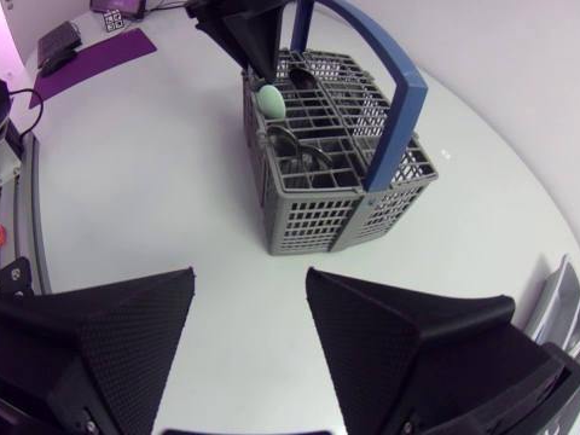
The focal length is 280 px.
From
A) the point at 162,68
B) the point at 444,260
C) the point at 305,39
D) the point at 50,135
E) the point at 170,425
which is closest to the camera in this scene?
the point at 170,425

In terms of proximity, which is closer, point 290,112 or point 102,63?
point 290,112

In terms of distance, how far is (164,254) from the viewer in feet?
0.899

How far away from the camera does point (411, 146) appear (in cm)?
24.2

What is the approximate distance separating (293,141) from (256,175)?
128 mm

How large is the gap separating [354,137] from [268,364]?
220mm

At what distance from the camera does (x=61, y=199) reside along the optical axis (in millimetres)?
283

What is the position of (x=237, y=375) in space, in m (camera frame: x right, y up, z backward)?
(-0.044, -0.149, -0.224)

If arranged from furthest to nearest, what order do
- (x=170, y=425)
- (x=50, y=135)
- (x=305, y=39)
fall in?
(x=50, y=135)
(x=305, y=39)
(x=170, y=425)

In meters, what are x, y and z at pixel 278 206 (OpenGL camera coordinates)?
(-0.009, 0.009, -0.212)

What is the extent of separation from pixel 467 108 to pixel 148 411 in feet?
2.481

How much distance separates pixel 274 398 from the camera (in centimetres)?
21.7

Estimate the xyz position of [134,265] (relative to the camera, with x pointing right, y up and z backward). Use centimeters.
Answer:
(-16.6, -5.4, -26.1)

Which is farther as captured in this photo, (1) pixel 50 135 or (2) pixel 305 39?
(1) pixel 50 135

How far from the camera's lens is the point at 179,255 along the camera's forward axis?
0.276 m

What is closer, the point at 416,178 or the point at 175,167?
the point at 416,178

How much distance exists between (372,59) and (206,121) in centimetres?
45.8

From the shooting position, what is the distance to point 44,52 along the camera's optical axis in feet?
1.607

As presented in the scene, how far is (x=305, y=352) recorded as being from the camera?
244 millimetres

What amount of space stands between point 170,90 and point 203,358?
435 mm

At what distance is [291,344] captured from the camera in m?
0.246

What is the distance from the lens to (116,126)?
364mm

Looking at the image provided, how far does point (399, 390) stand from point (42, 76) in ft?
2.918
